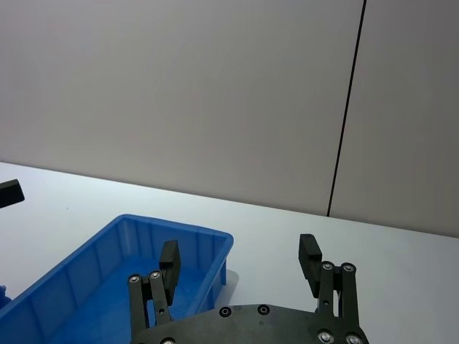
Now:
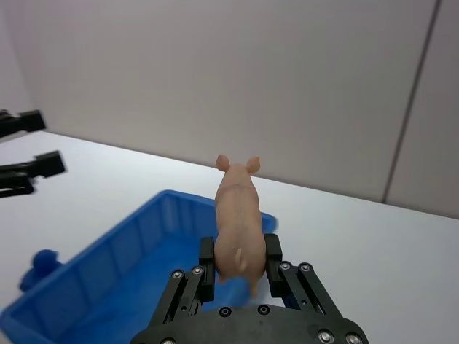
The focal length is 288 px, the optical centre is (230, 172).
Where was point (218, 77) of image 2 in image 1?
[173, 104]
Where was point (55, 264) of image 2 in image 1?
[4, 299]
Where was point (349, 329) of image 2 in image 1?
on the gripper
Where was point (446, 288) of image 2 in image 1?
[381, 287]
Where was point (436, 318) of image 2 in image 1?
[374, 314]
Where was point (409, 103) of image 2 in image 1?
[342, 127]
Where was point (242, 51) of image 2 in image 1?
[195, 80]
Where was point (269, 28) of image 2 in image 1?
[219, 61]
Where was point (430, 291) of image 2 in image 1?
[368, 291]
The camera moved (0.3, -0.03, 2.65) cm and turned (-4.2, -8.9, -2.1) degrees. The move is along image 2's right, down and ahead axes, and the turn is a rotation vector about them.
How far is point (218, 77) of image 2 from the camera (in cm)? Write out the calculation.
In image 1: (173, 104)
Lens distortion: small
Corrected for the turn = (173, 104) rotated by (4.2, 8.9, 2.1) degrees = (221, 81)
Shift in y = 81 - 77 = 4 px, too small to triangulate
Depth by eye ≈ 55.7 cm
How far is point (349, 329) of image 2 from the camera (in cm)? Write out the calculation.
In image 1: it moves with the camera, so can't triangulate
Depth by eye ≈ 9.5 cm
